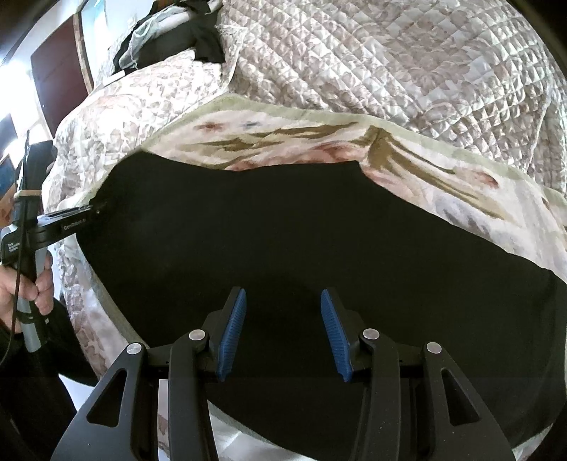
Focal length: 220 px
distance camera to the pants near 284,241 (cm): 16
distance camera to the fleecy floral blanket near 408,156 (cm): 27
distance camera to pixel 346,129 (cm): 31
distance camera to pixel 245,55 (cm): 40
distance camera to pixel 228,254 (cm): 16
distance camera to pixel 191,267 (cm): 15
